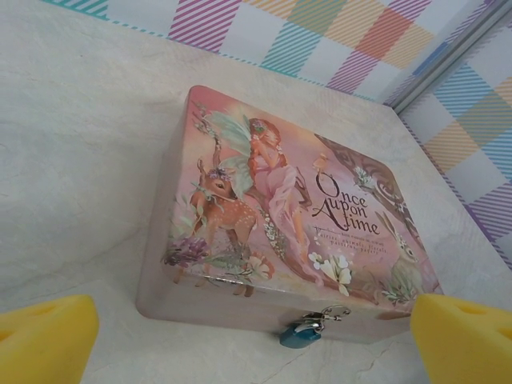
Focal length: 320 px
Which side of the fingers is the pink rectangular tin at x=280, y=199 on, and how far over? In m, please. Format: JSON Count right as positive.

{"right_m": 0.021}

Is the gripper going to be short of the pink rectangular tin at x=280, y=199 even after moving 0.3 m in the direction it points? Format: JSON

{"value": false}

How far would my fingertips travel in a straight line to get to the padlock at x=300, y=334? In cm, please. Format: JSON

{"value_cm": 16.1}

